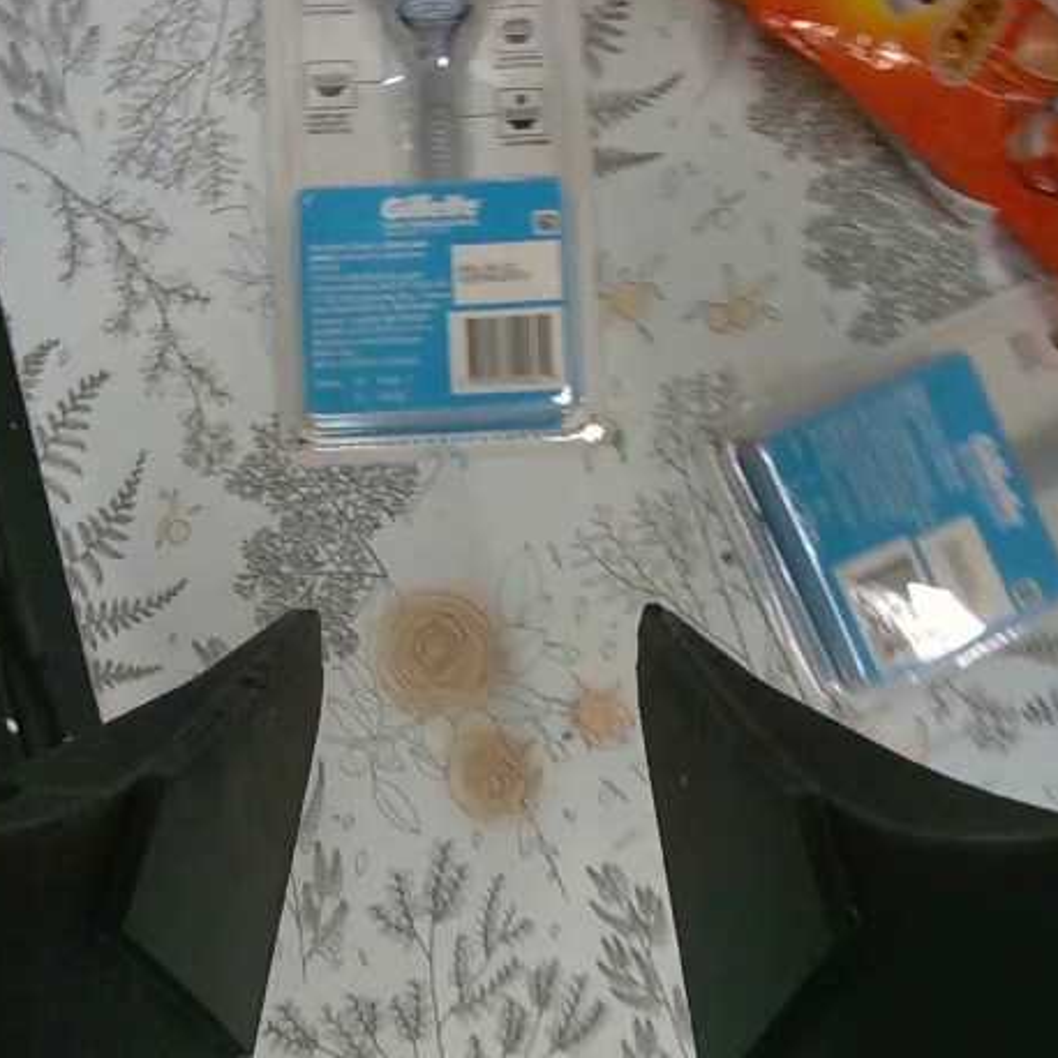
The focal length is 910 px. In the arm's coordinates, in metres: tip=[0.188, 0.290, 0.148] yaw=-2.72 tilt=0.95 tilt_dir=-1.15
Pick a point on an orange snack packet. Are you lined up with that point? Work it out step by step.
Orange snack packet: pixel (952, 54)
Spot straight below the gripper: (482, 610)
Offset right in the picture ≈ 0.136 m
Offset up in the picture ≈ 0.161 m
Picture right, in the arm's axes = (cos(yaw), sin(yaw)) = (cos(-2.72), sin(-2.72)) = (-0.912, -0.409)
Picture up, in the arm's axes = (-sin(yaw), cos(yaw)) = (0.409, -0.912)
Move = offset right · picture right + offset up · picture up = 0.136 · (-0.912, -0.409) + 0.161 · (0.409, -0.912) = (-0.058, -0.202) m
Goal = tip + move = (0.188, 0.290) + (-0.058, -0.202) = (0.130, 0.088) m
Distance to move = √((-0.058)² + (-0.202)²) = 0.210 m
Lined up (within 0.02 m)? 0.210 ≥ 0.02, so no
